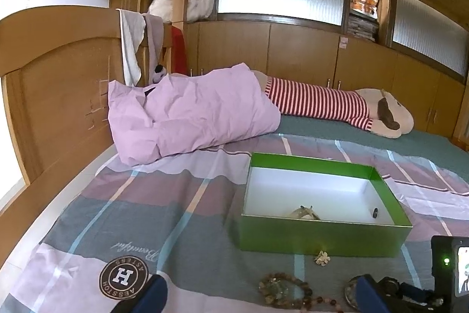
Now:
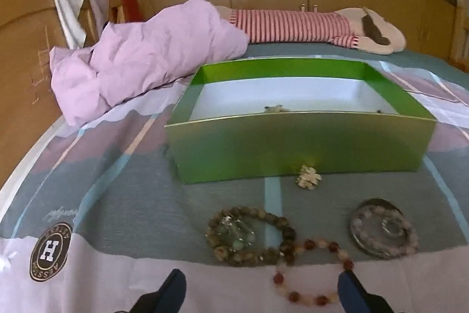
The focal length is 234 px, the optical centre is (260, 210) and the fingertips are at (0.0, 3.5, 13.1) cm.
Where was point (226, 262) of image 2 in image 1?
[272, 305]
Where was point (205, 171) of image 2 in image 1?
[257, 245]
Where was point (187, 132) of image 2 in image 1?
[253, 221]
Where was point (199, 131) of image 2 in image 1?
[260, 222]
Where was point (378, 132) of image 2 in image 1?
[370, 234]
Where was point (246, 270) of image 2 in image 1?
[283, 310]
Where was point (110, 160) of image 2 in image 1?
[177, 216]
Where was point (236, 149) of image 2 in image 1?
[279, 235]
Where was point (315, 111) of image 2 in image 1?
[334, 222]
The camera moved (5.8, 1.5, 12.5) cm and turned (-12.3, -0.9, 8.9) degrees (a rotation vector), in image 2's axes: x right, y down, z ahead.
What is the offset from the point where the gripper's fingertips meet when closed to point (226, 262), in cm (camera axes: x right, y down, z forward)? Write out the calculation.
Match in image 1: (272, 305)
Lens distortion: small
Without the rotation = (272, 305) rotated by (12.3, 0.9, -8.9) degrees = (285, 248)
Disparity in x = 285 − 226 = 59 px
Pixels from centre = 285 − 260 = 25 px
Depth = (focal length × move right − pixels from centre × move ahead) ÷ disparity = (234 × 5.8 − 25 × 12.5) ÷ 59 = (1357.2 − 312.5) ÷ 59 = 1044.7 ÷ 59 = 17.7 cm
Right of the camera = (x − centre x) × depth ÷ focal length = (226 − 260) × 17.7 ÷ 234 = -2.6 cm
Down from the camera = (y − centre y) × depth ÷ focal length = (262 − 210) × 17.7 ÷ 234 = 3.9 cm
Offset = (right, down, depth) − fingertips = (-2.6, 3.9, 17.7) − (0.0, 3.5, 13.1) = (-2.6, 0.4, 4.6) cm
Would the fingertips close on that exact spot? no
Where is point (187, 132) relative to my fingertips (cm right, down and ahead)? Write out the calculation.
Match in image 1: (253, 221)
Lens distortion: too large to triangulate
Estimated depth ≈ 18.6 cm
Right of the camera ≈ -6.2 cm
Down from the camera ≈ -6.7 cm
Offset = (right, down, depth) − fingertips = (-6.2, -6.7, 18.6) − (0.0, 3.5, 13.1) = (-6.2, -10.2, 5.5) cm
Would the fingertips close on that exact spot? no
